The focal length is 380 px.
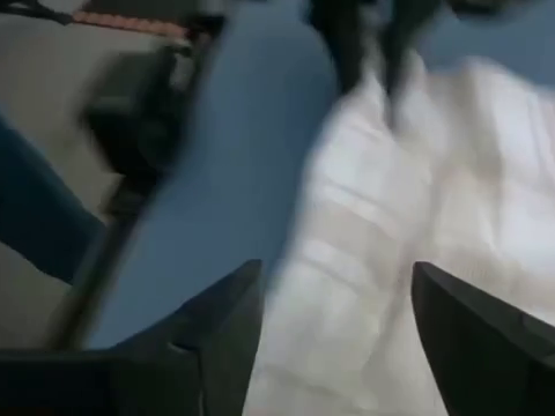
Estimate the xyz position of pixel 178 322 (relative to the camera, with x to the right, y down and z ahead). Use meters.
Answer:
(-0.017, 0.020, 0.067)

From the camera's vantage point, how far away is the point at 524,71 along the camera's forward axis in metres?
0.252

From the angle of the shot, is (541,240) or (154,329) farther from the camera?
(541,240)

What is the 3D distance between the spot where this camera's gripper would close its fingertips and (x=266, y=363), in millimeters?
65

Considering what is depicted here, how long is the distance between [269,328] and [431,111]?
0.550 feet

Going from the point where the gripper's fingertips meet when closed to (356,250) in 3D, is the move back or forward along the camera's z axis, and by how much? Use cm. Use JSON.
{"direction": "forward", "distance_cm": 7.0}

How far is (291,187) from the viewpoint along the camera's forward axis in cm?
20.1

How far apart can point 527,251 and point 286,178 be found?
0.127m

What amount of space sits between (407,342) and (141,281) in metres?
0.120

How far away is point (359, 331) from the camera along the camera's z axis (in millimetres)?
157

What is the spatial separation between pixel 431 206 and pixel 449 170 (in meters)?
0.028

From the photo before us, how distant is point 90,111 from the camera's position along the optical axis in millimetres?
176

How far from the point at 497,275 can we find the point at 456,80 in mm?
139

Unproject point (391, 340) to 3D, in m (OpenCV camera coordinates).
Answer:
(0.048, 0.056, 0.155)

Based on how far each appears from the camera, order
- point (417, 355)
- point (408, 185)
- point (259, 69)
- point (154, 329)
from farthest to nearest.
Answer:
point (259, 69)
point (408, 185)
point (417, 355)
point (154, 329)

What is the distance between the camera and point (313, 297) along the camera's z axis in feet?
0.541

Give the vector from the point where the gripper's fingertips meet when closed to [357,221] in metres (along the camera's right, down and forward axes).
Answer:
(0.022, -0.012, 0.078)

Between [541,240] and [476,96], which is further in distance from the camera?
[476,96]

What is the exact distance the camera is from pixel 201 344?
6.0cm

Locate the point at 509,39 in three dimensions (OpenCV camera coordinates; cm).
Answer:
(17.9, -13.0, 27.5)

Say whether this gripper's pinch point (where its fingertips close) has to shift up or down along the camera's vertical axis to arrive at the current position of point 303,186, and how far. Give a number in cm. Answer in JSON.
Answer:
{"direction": "up", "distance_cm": 3.0}

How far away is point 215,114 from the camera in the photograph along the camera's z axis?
0.771 ft

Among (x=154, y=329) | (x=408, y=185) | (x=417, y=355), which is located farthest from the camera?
(x=408, y=185)

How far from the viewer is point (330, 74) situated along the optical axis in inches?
10.12

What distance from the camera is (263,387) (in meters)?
0.145

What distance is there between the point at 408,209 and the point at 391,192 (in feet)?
0.043

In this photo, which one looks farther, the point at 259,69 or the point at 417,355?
the point at 259,69
